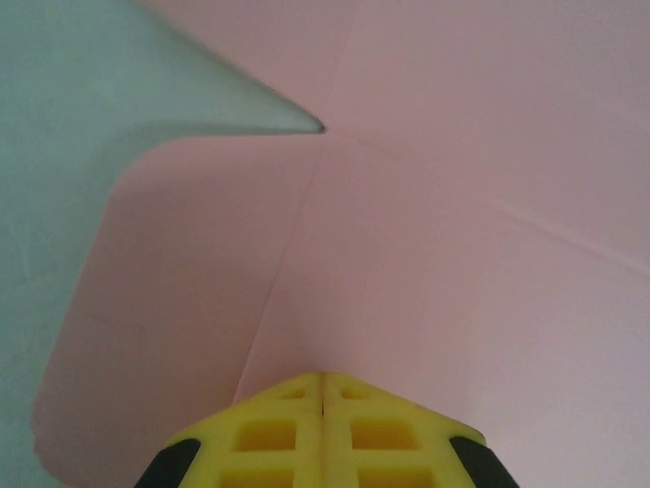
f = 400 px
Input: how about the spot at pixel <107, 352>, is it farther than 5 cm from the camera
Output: yes
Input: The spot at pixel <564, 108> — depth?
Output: around 11.4 cm
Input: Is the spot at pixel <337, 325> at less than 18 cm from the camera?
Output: yes
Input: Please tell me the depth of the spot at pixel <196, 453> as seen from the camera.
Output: around 5.9 cm
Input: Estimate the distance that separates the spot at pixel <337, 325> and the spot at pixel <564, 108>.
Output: around 9.0 cm
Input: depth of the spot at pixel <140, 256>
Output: around 8.7 cm
